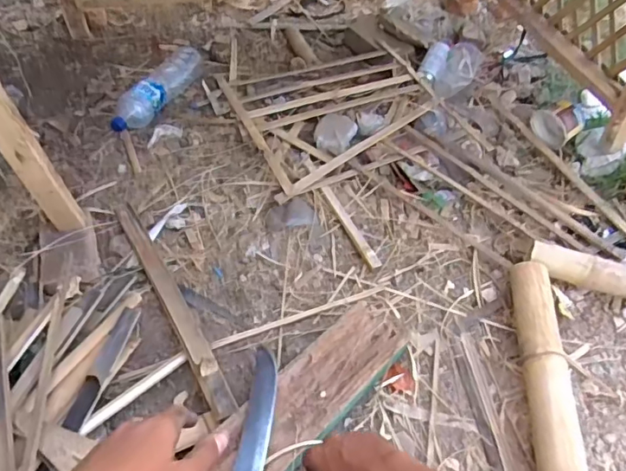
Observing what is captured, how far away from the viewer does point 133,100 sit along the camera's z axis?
120.0 cm

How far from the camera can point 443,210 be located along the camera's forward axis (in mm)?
1121

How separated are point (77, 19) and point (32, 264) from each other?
83.6 centimetres

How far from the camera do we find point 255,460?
0.702 meters

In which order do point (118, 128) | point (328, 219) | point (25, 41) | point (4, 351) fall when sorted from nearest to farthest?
1. point (4, 351)
2. point (328, 219)
3. point (118, 128)
4. point (25, 41)

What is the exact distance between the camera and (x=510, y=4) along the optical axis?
143.9 cm

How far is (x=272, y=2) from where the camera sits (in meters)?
1.663

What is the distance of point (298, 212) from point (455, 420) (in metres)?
0.496

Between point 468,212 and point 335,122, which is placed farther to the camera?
point 335,122

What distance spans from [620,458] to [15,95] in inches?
59.10

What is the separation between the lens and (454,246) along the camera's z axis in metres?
1.034

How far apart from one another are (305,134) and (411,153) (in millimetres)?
268

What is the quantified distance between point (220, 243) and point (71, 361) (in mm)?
340

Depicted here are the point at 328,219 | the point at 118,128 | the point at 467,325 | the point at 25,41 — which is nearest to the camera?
the point at 467,325

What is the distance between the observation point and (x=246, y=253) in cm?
99.0

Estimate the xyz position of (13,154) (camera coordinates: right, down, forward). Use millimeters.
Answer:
(-480, -130, 829)

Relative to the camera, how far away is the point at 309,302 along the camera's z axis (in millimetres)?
946

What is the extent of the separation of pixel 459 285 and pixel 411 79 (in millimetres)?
615

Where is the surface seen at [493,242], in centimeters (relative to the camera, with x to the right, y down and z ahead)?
(37.3, 1.5, 107.1)

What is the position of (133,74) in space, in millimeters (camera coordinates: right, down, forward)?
(-478, -430, 1378)

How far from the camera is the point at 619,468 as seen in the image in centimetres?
76.6

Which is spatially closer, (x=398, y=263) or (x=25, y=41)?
(x=398, y=263)

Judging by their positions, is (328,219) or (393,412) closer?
(393,412)
